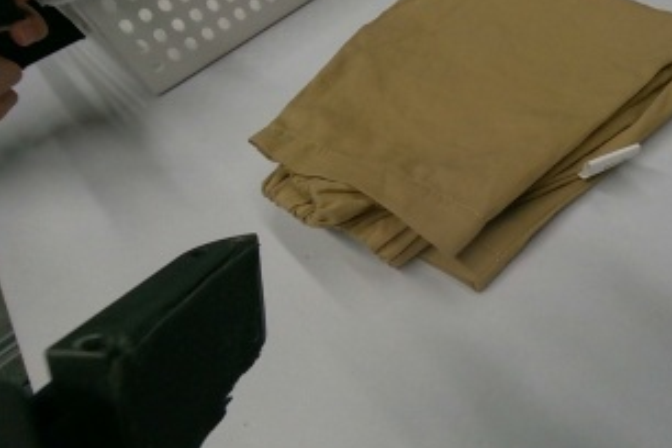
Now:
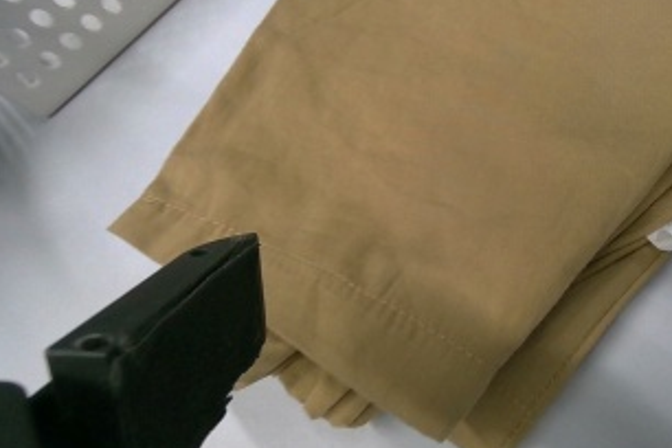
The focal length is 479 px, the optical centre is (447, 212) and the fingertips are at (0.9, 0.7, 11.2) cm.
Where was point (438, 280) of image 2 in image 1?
[455, 176]
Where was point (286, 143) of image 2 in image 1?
[361, 109]
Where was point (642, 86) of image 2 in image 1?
[581, 94]
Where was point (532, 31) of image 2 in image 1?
[521, 63]
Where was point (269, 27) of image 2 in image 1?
[353, 43]
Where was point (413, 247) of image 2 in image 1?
[442, 162]
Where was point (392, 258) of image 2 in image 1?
[429, 166]
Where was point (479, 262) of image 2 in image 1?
[479, 170]
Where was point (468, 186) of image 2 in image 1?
[476, 138]
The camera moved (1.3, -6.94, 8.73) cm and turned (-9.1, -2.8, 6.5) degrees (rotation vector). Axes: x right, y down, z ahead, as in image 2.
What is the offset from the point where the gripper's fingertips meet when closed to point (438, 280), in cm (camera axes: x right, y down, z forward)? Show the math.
Match in image 1: (455, 176)
Lens distortion: small
Without the rotation = (455, 176) rotated by (9.1, 2.8, -6.5) degrees = (470, 96)
Parallax in y = 96 − 280 = -184 px
Pixels from centre = 96 − 212 = -116 px
Depth = (focal length × move down − pixels from centre × move ahead) / parallax = (479 × (-6.94) − (-116) × 8.73) / (-184) = (-3324.26 − (-1012.68)) / (-184) = -2311.58 / (-184) = 12.6 cm
Right of the camera = (x − centre x) × depth / focal length = (438 − 447) × 12.6 / 479 = -0.2 cm
Down from the camera = (y − centre y) × depth / focal length = (280 − 212) × 12.6 / 479 = 1.8 cm
From the fingertips = (right, down, depth) − fingertips = (-0.2, 1.8, 12.6) − (0.9, 0.7, 11.2) = (-1.1, 1.1, 1.4) cm
Would the fingertips close on that exact spot? maybe
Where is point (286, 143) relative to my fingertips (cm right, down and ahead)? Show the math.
Match in image 1: (361, 109)
Lens distortion: small
Without the rotation = (361, 109) rotated by (9.1, 2.8, -6.5) degrees = (366, 37)
Parallax in y = 37 − 143 = -106 px
Pixels from centre = 37 − 212 = -175 px
Depth = (focal length × move down − pixels from centre × move ahead) / parallax = (479 × (-6.94) − (-175) × 8.73) / (-106) = (-3324.26 − (-1527.75)) / (-106) = -1796.51 / (-106) = 16.9 cm
Right of the camera = (x − centre x) × depth / focal length = (286 − 447) × 16.9 / 479 = -5.7 cm
Down from the camera = (y − centre y) × depth / focal length = (143 − 212) × 16.9 / 479 = -2.4 cm
From the fingertips = (right, down, depth) − fingertips = (-5.7, -2.4, 16.9) − (0.9, 0.7, 11.2) = (-6.6, -3.1, 5.7) cm
Would the fingertips close on that exact spot? no
